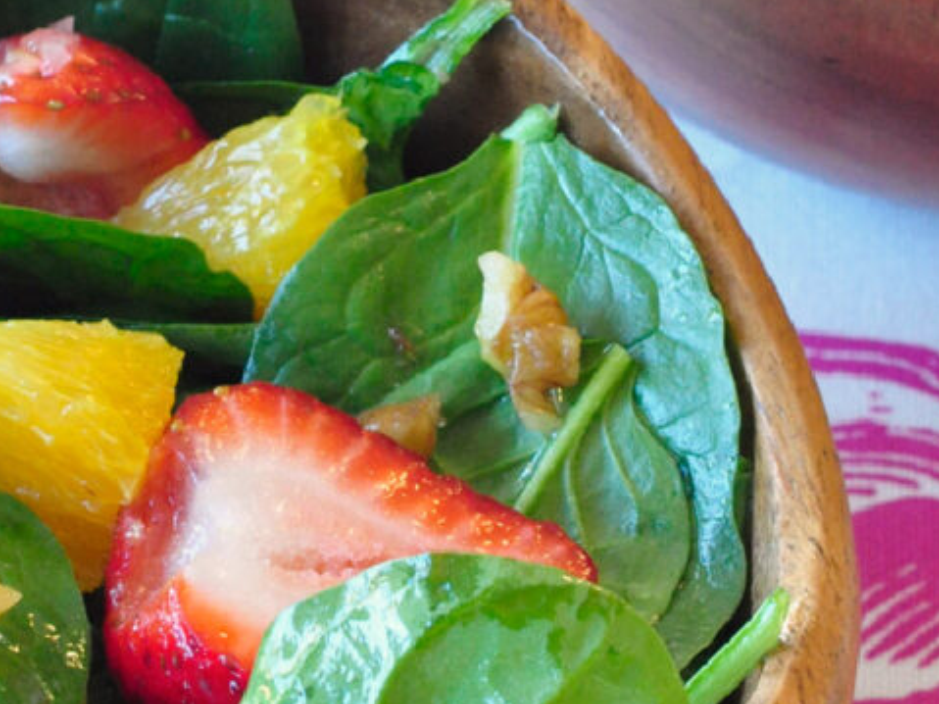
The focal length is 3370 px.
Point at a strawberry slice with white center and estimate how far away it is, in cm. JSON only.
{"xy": [275, 538], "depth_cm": 29.9}
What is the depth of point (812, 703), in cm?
27.7
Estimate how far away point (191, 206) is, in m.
0.326
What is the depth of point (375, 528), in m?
0.298
